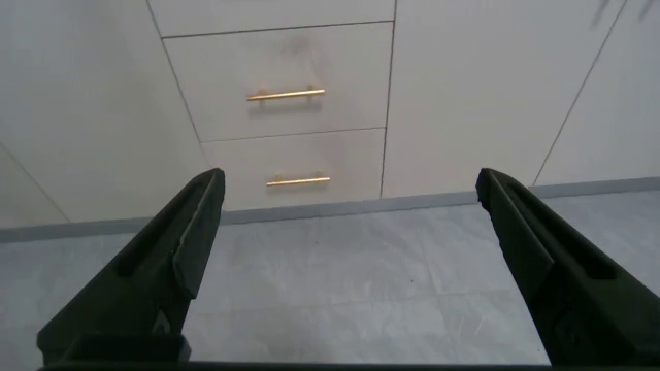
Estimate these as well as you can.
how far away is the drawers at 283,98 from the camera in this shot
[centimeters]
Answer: 71.8 centimeters
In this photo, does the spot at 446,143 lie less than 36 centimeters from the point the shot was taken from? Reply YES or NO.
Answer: NO
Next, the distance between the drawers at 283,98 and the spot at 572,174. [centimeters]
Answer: 84.0 centimeters
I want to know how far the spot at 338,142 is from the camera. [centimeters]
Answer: 81.6 centimeters
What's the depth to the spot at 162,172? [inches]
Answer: 32.8 inches
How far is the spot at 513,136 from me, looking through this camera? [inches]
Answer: 33.5 inches
